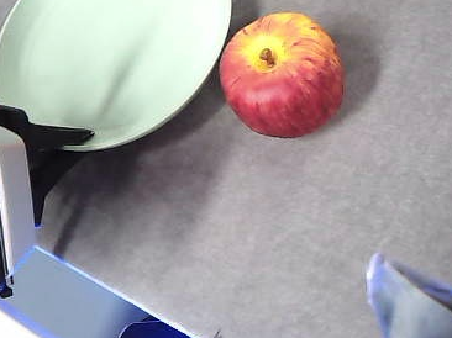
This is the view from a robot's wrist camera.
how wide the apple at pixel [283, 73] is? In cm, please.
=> 6.8 cm
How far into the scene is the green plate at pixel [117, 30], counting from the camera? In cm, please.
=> 45.2 cm
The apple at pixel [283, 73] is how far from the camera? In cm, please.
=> 31.0 cm
